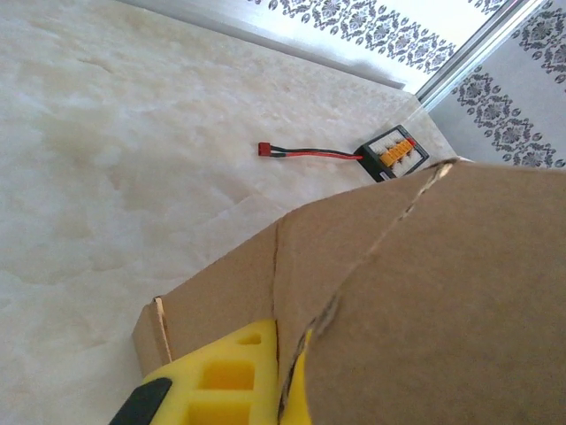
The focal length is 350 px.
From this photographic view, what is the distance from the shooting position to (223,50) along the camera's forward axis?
1.398ft

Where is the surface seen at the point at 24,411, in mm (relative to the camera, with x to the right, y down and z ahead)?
(-118, 91, 161)

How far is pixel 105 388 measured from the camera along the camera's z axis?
181 millimetres

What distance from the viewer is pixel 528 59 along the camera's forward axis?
615 millimetres

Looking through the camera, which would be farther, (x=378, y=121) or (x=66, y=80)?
(x=378, y=121)

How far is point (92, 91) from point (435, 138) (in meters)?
0.560

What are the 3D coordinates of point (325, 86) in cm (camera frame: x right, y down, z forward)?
(7.1, -19.1, 51.4)

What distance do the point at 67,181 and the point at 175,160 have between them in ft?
0.275

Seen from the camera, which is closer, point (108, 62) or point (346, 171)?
point (108, 62)

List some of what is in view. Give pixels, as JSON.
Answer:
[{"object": "cardboard", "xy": [424, 292]}, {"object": "red-black wire", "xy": [309, 153]}]

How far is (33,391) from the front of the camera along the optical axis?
0.545ft

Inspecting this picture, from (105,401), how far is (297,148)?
29.4 cm

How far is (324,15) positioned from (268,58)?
0.418ft

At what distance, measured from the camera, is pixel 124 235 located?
0.763 ft

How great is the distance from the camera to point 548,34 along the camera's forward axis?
590mm

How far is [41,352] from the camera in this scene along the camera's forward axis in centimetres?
17.6

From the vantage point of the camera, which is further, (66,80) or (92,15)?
(92,15)

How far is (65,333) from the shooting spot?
186 millimetres
